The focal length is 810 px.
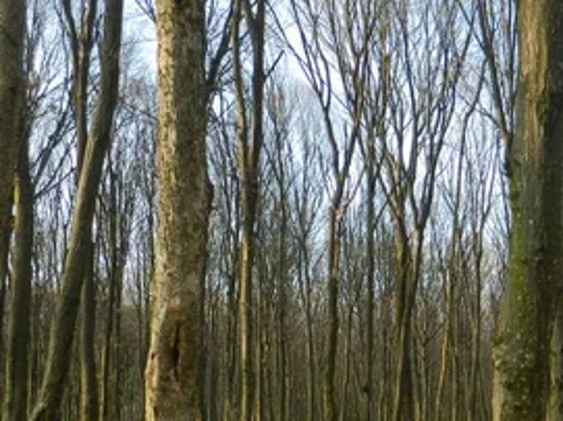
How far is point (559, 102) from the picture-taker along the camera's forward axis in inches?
256

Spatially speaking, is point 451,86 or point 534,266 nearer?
point 534,266

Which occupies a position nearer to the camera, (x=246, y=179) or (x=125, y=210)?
(x=246, y=179)

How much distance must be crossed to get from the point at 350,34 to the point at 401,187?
4.22 m

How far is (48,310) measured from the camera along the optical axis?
3913 cm

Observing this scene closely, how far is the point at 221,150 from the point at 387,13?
705cm

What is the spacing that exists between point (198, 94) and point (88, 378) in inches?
471

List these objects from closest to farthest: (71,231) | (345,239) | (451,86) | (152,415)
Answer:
(152,415), (71,231), (451,86), (345,239)

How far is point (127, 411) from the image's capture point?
1715 inches

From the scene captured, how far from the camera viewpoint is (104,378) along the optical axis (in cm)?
2263

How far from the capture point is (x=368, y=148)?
871 inches

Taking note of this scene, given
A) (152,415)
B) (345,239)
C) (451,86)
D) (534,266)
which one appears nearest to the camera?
(152,415)

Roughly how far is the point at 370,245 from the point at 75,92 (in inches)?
459

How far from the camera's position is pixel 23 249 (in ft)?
42.7

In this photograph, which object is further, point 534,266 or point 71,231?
point 71,231

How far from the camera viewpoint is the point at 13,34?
920 centimetres

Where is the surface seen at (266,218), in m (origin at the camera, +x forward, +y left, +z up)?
(33.26, 0.55, -0.37)

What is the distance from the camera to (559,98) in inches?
256

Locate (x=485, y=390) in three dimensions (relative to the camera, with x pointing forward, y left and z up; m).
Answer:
(42.59, -11.00, -9.76)

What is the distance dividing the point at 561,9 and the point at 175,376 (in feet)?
14.4

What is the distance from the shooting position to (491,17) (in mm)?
16570

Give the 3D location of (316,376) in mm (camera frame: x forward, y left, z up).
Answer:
(43819, -1930, -9073)

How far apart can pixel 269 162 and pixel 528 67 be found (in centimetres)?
2221
